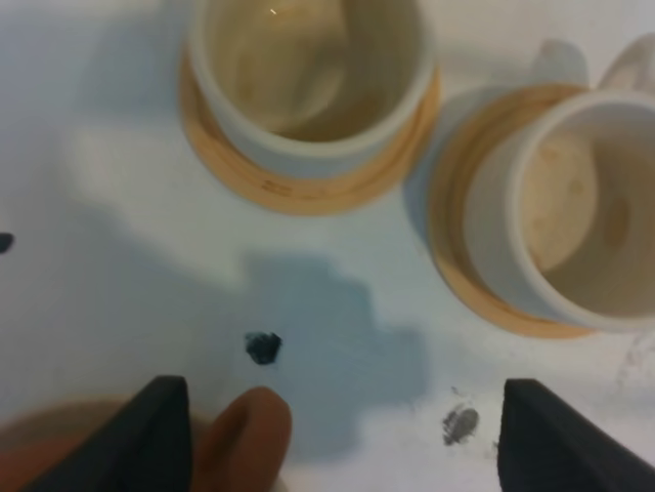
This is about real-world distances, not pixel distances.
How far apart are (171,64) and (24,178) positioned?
51 mm

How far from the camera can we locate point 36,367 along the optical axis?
17.2 centimetres

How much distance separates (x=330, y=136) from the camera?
0.171 meters

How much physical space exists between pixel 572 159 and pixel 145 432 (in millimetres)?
137

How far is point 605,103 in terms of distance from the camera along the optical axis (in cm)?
14.4

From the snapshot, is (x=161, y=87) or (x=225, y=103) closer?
(x=225, y=103)

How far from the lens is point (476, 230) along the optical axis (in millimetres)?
162

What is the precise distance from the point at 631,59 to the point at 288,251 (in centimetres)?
10.2

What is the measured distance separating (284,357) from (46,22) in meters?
0.114

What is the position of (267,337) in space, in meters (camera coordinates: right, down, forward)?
(-0.017, 0.027, 0.176)

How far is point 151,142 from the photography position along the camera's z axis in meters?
0.175

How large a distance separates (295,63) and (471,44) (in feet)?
0.170

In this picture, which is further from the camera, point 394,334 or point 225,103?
point 394,334

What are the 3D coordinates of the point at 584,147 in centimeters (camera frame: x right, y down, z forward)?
(7.2, -2.7, 17.4)

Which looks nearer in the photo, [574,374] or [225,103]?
[225,103]

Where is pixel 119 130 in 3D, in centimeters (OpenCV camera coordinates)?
(-5.8, -3.1, 17.4)

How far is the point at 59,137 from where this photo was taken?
0.174m

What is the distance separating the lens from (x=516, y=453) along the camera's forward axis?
0.359 feet

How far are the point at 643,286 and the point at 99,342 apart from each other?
0.144 metres

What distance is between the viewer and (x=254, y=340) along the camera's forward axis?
0.176m

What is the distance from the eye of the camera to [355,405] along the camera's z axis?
17.7 cm
